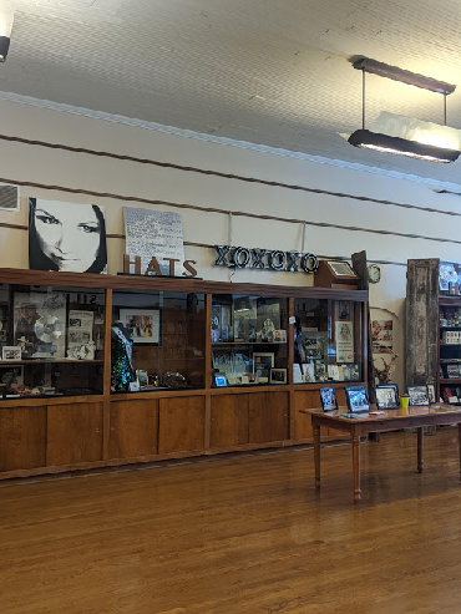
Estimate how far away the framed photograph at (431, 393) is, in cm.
593.6
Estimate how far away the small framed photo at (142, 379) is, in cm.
633.2
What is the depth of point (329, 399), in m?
5.46
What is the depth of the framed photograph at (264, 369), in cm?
709.8
